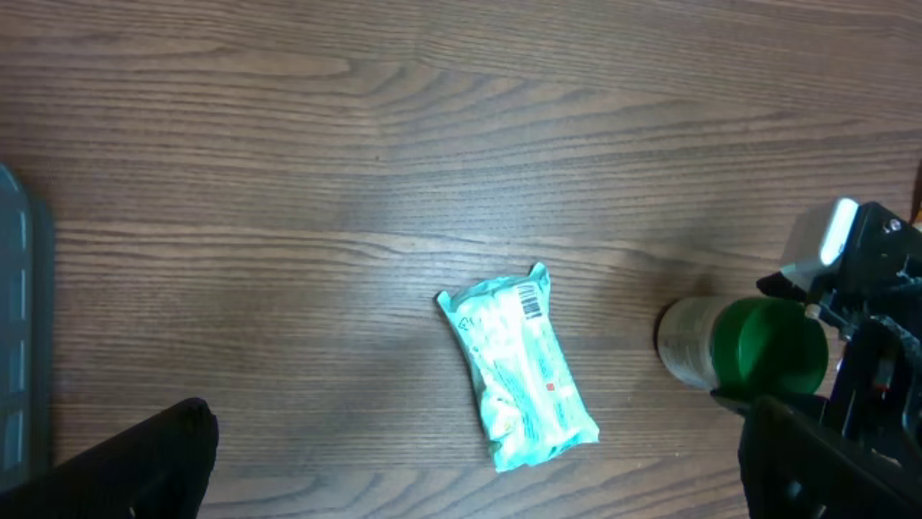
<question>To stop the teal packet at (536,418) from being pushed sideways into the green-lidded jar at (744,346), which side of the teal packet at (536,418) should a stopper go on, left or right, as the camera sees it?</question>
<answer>Right</answer>
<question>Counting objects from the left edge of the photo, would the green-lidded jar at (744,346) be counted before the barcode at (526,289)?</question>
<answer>No</answer>
